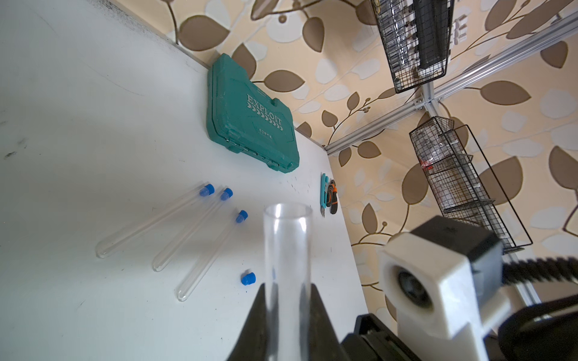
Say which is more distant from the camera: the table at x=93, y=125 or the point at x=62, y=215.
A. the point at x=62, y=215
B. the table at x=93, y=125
B.

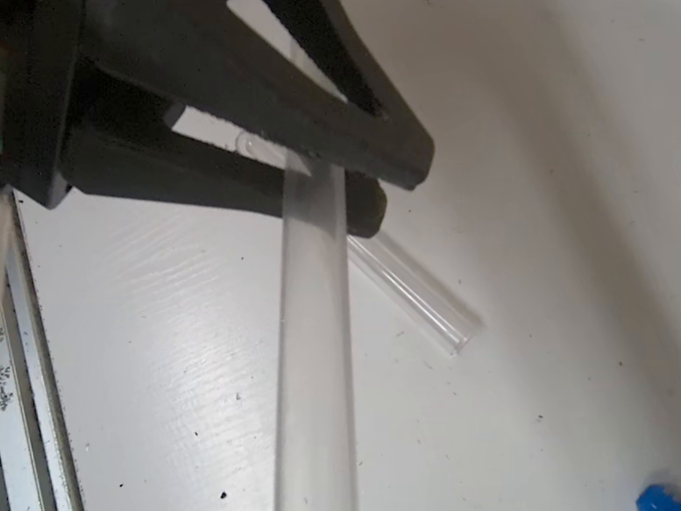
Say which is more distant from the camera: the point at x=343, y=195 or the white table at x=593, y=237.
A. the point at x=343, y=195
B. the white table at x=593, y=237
B.

